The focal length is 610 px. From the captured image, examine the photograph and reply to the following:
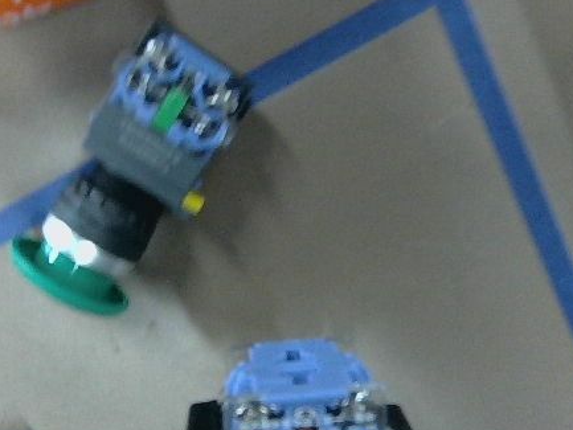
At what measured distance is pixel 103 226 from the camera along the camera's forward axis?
0.609 feet

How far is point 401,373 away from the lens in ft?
0.782

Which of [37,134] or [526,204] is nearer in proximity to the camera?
[37,134]

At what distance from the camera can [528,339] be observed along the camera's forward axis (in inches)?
9.46

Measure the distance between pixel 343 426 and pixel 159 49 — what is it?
12.4cm

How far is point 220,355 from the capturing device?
0.229 meters

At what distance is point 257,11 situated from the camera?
20.7cm

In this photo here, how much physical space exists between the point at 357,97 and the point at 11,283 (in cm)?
14.0

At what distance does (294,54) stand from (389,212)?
0.066 meters

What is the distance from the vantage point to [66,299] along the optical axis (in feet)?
0.625

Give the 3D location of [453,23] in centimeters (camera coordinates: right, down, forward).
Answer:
(5.7, -6.6, 21.4)

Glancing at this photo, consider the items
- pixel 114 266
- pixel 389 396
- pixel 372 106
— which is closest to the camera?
pixel 114 266

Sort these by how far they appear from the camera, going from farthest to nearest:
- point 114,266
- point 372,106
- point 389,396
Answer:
point 389,396 > point 372,106 > point 114,266

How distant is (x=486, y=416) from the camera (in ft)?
0.805

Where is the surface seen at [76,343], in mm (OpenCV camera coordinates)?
(-77, 47, 222)

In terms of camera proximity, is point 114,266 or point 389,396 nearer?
point 114,266

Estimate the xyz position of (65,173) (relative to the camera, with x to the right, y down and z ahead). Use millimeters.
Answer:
(-77, -14, 209)

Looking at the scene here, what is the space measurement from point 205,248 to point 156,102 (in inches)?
2.32

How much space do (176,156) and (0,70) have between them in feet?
0.228

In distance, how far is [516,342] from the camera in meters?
0.240

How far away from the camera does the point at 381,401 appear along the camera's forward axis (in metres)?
0.136

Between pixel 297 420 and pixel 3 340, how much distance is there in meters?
0.136

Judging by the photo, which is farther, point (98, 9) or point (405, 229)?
point (405, 229)
